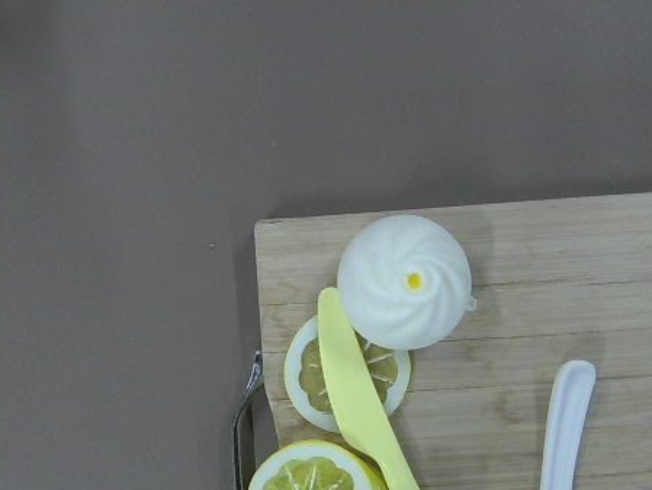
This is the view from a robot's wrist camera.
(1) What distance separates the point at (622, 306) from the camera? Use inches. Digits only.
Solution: 12.5
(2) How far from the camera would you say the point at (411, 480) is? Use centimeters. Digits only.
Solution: 30.5
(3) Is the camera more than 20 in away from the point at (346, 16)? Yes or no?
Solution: No.
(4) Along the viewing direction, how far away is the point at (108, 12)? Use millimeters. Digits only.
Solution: 344
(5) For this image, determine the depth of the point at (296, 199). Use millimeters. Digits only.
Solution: 337
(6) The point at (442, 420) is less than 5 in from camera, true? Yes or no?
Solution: No.
